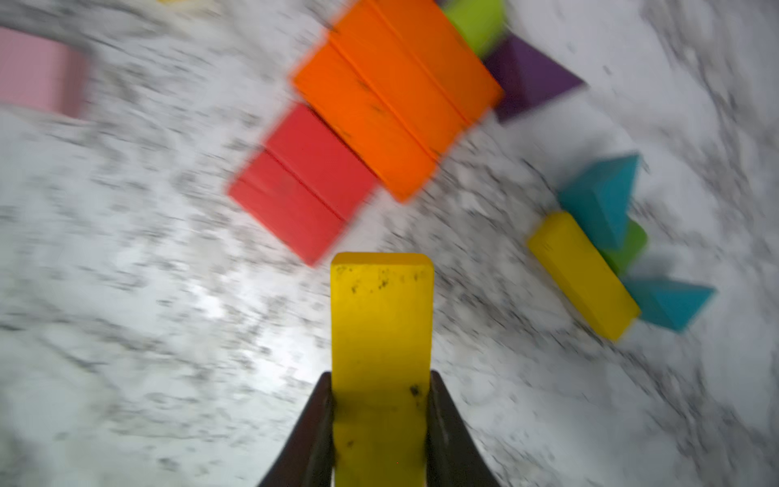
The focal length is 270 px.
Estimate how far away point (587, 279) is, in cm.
18.1
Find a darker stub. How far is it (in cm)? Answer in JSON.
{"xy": [628, 248], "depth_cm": 18.5}
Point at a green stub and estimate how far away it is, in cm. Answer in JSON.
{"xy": [476, 20], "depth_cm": 15.5}
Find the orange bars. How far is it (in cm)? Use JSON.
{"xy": [395, 97], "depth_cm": 15.2}
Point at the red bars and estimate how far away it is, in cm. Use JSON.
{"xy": [304, 180], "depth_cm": 14.5}
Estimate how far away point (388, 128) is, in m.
0.153
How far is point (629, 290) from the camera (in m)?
0.189
